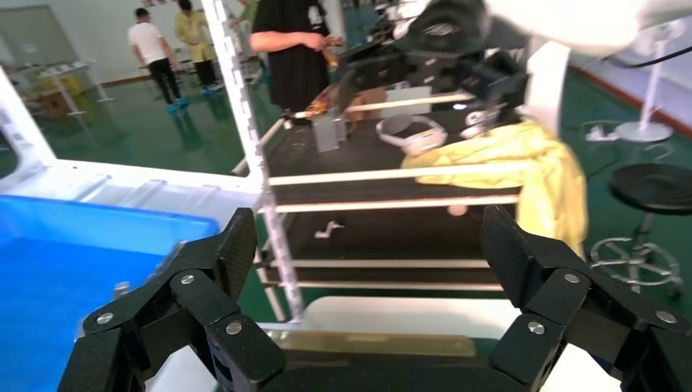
depth at the spot at <385, 196> ... 49.9 inches
range the spot at <226, 184> to the spot at <288, 90> ... 44.9 inches
the spot at <211, 205> depth ... 26.1 inches
camera depth of the spot at <275, 229> ... 28.7 inches
the spot at <226, 184> vs the spot at <60, 214> nearer camera ... the spot at <60, 214>
the spot at <288, 90> depth (from camera) ... 67.9 inches
depth of the spot at <556, 313> ... 3.5 inches
